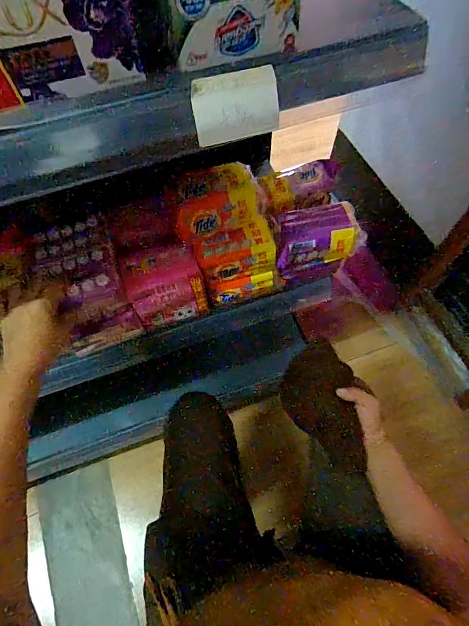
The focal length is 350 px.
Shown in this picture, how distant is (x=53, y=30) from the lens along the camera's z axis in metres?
0.223

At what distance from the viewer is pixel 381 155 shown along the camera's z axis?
935 millimetres

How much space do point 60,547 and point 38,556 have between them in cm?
4.9

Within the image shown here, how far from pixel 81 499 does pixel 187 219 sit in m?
0.750

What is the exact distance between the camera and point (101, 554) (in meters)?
0.812

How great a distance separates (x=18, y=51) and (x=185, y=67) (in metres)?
0.111

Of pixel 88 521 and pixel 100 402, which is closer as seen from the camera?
pixel 100 402

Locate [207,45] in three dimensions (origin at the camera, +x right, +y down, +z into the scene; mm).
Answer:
(-20, -199, 260)

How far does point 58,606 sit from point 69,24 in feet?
3.393

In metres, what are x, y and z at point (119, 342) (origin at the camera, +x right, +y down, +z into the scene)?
(-0.178, 0.045, 0.543)

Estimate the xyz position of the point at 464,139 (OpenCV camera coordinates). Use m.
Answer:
(0.442, -0.333, 0.672)

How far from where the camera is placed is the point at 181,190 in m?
0.471

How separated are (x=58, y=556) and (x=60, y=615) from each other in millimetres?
111

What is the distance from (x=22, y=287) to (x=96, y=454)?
0.851ft

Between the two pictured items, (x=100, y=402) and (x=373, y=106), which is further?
(x=373, y=106)

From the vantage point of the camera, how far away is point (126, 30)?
0.241 meters

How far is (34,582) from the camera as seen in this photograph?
0.780 metres

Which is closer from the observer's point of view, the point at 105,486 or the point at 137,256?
the point at 137,256

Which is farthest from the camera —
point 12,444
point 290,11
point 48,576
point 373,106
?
point 373,106

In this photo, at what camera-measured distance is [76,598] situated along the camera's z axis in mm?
770

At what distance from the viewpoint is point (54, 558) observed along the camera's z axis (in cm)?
80.4

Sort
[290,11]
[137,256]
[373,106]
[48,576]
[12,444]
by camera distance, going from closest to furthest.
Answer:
[290,11]
[12,444]
[137,256]
[48,576]
[373,106]

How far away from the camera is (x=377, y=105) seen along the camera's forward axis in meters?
0.893
